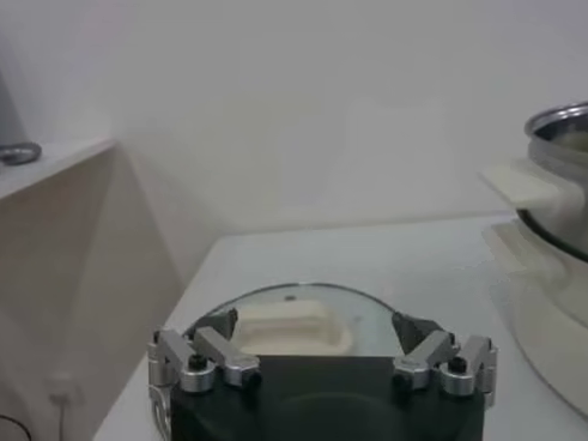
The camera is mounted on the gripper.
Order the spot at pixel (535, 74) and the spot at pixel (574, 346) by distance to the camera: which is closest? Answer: The spot at pixel (574, 346).
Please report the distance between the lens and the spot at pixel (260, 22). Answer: 615 mm.
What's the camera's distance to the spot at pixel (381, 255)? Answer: 592 mm.
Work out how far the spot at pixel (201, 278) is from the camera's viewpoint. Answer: 608 mm.
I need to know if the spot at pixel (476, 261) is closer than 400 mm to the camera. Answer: No.
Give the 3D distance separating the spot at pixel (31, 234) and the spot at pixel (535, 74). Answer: 973 mm.
